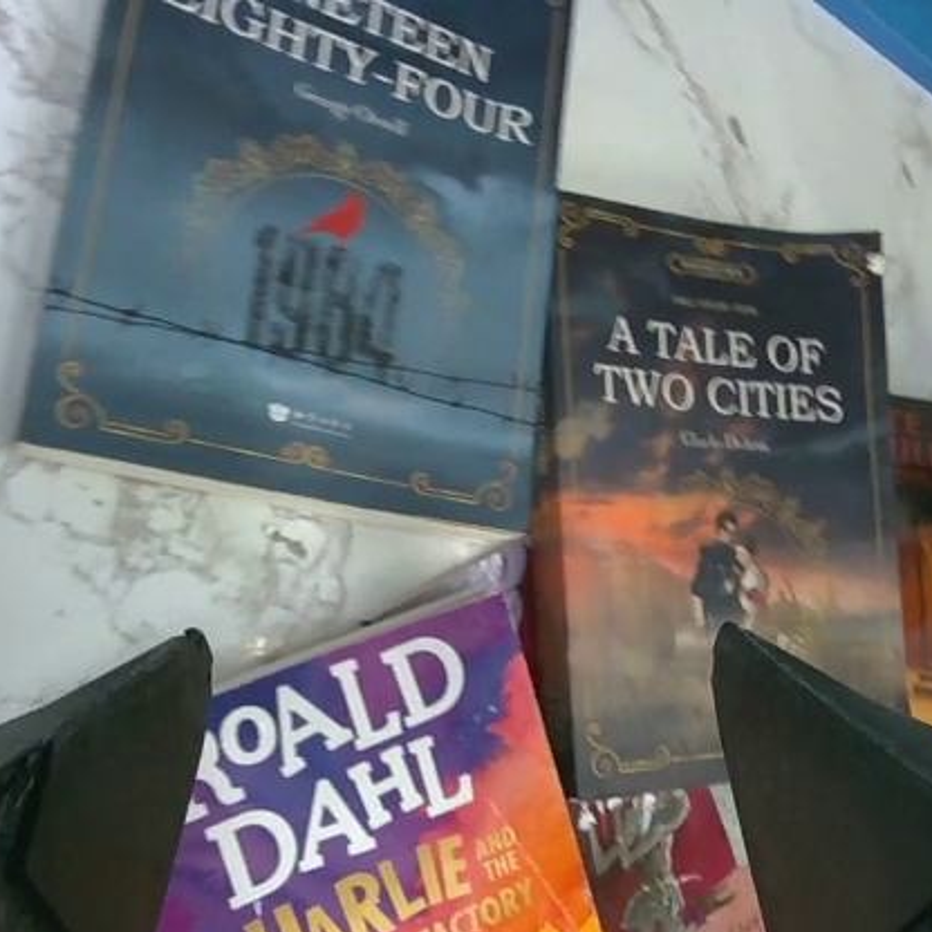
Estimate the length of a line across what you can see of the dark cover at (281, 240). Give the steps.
Actual size ≈ 14.7 cm
Edges: (64, 219), (548, 266)
Size in pixels = √((548 − 64)² + (266 − 219)²) = 486 px
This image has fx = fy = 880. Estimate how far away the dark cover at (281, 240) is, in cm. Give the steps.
Depth = focal length × actual size / size in pixels = 880 × 14.7 / 486 = 26.6 cm
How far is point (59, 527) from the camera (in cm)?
23.4
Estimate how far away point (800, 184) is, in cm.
41.1
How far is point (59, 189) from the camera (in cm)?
24.3
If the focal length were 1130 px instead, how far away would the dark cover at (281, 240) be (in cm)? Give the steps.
Depth = focal length × actual size / size in pixels = 1130 × 14.7 / 486 = 34.2 cm
